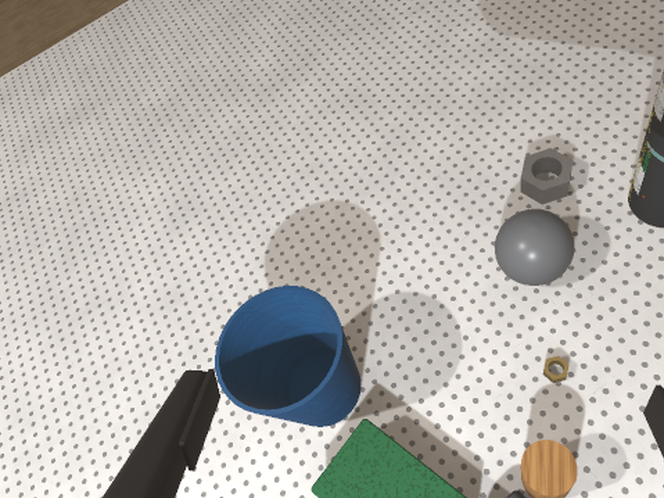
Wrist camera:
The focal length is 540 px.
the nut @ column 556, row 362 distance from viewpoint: 0.371 meters
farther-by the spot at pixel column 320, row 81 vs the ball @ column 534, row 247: 0.241 meters
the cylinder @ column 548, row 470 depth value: 0.301 meters
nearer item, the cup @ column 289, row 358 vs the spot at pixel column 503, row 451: The spot at pixel column 503, row 451
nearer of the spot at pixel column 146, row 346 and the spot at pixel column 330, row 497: The spot at pixel column 330, row 497
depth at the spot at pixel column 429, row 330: 0.418 meters
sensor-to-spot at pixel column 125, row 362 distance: 0.494 meters
